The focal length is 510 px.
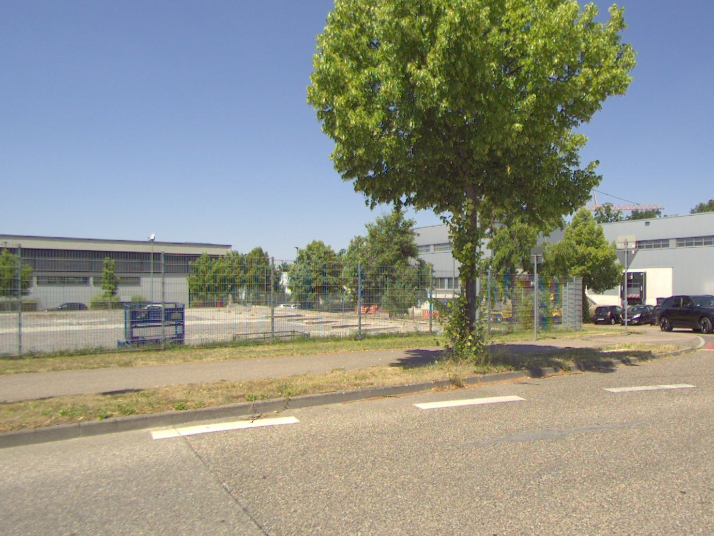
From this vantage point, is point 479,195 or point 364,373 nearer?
point 364,373

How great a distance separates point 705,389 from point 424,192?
526 centimetres

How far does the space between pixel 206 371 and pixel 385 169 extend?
429 centimetres

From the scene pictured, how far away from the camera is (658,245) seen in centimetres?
6378

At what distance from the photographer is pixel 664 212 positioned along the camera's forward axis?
2490 inches

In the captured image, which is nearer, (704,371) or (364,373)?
(364,373)

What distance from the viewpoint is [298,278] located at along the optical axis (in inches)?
1974

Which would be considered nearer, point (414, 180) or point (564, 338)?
point (414, 180)

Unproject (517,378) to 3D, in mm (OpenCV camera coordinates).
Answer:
(2427, 1600, 7441)

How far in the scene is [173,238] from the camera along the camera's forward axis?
238 ft

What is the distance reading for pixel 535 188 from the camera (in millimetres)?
9386

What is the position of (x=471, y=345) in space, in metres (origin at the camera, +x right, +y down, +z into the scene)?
(1.98, 1.29, 8.58)

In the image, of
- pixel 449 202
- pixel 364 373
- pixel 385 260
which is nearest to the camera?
pixel 364 373

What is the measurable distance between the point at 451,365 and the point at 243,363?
3892 mm

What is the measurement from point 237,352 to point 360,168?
186 inches

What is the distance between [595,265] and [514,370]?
3814 centimetres

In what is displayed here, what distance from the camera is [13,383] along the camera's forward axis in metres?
7.40

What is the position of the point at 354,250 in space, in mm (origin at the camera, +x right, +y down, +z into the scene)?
(-140, -1374, 40806)

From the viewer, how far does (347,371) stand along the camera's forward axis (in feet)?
26.1

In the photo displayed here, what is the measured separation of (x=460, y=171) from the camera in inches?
337

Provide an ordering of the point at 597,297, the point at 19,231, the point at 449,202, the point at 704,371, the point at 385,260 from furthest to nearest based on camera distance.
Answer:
1. the point at 597,297
2. the point at 19,231
3. the point at 385,260
4. the point at 449,202
5. the point at 704,371

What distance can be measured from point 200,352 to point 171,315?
3.06 metres

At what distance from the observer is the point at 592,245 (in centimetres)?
3924
